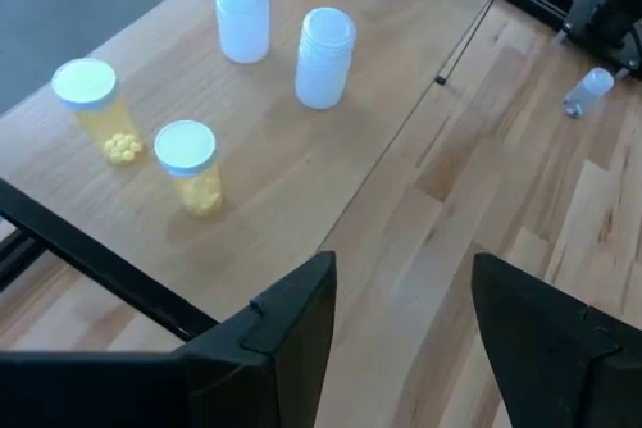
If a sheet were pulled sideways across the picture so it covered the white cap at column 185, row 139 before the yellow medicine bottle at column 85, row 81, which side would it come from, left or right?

right

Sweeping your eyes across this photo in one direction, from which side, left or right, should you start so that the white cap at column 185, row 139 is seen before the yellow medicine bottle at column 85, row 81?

right

